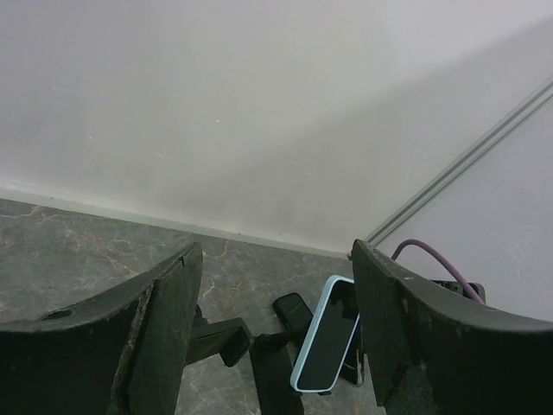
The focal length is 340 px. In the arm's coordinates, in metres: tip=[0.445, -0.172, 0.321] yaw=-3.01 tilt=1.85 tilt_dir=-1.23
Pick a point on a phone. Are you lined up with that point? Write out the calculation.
Phone: at (333, 326)
Where the gripper would land, going straight down: below the picture
Offset right in the picture ≈ 0.204 m
Offset up in the picture ≈ 0.173 m
Picture right, in the arm's axes = (cos(yaw), sin(yaw)) = (cos(-3.01), sin(-3.01)) = (-0.991, -0.131)
Picture up, in the arm's axes = (-sin(yaw), cos(yaw)) = (0.131, -0.991)
Move = offset right × picture right + offset up × picture up = 0.204 × (-0.991, -0.131) + 0.173 × (0.131, -0.991) = (-0.180, -0.198) m
Goal = tip + move = (0.445, -0.172) + (-0.180, -0.198) = (0.265, -0.370) m
Distance to move = √((-0.180)² + (-0.198)²) = 0.268 m
Lined up (within 0.02 m)? 0.268 ≥ 0.02, so no
